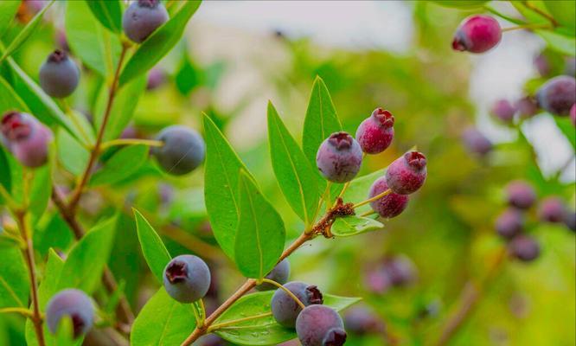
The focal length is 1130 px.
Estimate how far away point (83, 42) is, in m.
0.267
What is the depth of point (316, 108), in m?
0.210
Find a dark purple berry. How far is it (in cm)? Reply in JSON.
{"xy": [291, 306], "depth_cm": 20.8}
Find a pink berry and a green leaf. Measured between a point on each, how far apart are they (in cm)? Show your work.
Pink berry: pixel (476, 34), depth ≈ 24.6 cm
Green leaf: pixel (221, 186), depth ≈ 20.8 cm
Gap in the image plane ≈ 6.2 cm
Depth gap = 24.6 − 20.8 = 3.8 cm
Distance = √(gap in the image plane² + depth gap²) = √(6.2² + 3.8²) = 7.3 cm
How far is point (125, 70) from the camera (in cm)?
24.0
